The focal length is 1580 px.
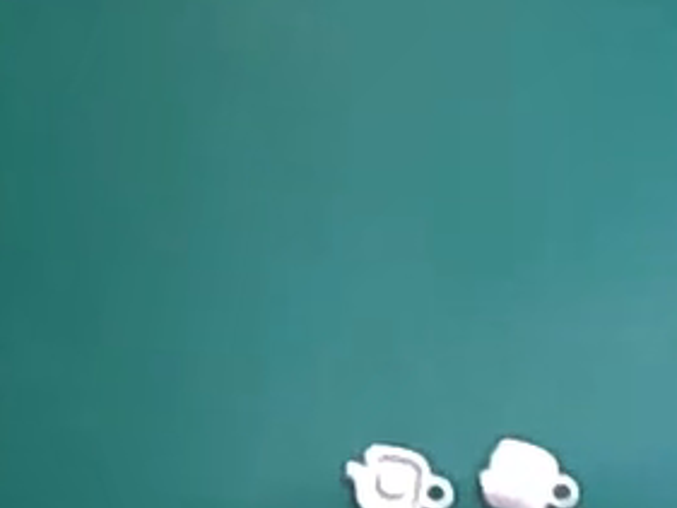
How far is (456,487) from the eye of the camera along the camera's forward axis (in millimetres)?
217

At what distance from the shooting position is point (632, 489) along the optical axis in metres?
0.217

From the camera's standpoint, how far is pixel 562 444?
218 millimetres

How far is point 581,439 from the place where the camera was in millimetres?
218

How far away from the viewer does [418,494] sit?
217 millimetres

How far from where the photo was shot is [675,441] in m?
0.218
